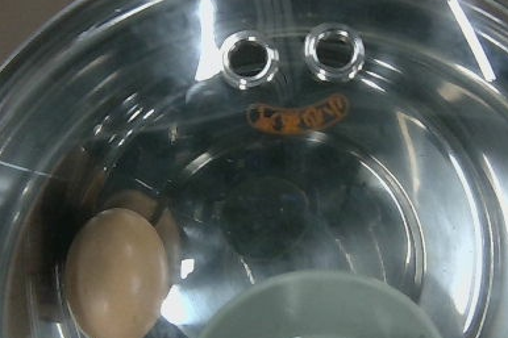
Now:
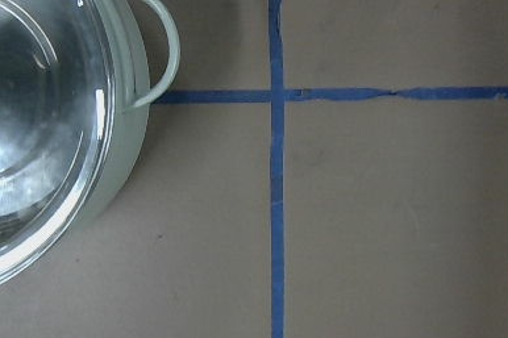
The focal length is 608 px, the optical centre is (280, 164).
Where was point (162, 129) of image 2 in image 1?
out of view
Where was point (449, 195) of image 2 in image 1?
out of view
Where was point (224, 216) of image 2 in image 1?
out of view
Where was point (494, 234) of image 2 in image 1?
out of view
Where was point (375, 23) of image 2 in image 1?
out of view
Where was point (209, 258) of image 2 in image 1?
out of view
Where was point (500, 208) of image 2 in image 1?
out of view
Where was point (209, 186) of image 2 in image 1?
out of view
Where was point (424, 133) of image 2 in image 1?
out of view
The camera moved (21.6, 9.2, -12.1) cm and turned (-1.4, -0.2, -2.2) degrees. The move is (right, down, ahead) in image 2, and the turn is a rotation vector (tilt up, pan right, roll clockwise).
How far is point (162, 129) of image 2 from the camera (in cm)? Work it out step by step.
Same point in image 1: out of view, so can't triangulate
Depth by eye ≈ 46.3 cm
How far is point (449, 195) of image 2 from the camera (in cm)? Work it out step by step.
Same point in image 1: out of view, so can't triangulate
Depth by eye ≈ 48.8 cm
